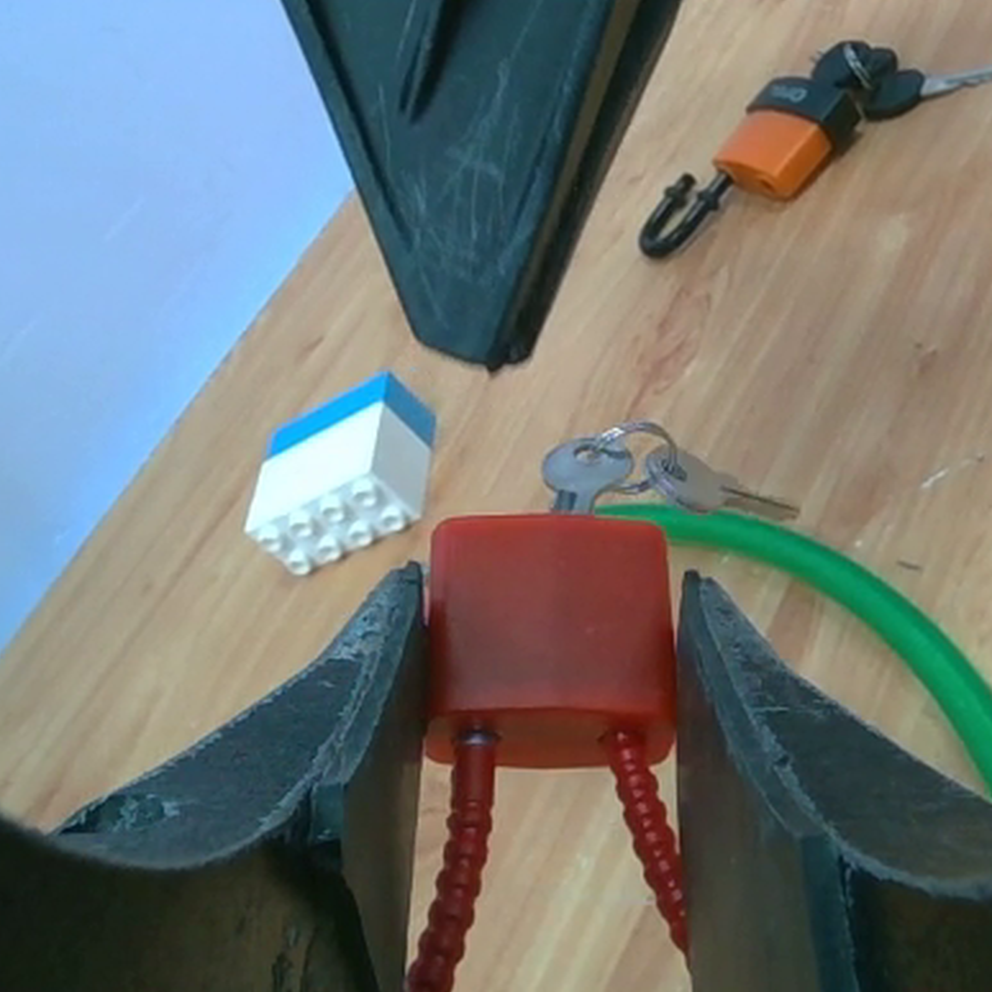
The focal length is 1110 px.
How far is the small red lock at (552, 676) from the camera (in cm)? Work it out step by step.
Physical size ≈ 3.4 cm
Endpoints: (552, 513), (552, 767)
Size in the image = 767 − 513 = 254 px
Distance = focal length × physical size ÷ size in the image = 1110 × 3.4 ÷ 254 = 14.9 cm
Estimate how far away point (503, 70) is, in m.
0.154
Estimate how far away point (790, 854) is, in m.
0.075
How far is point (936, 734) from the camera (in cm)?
25.3
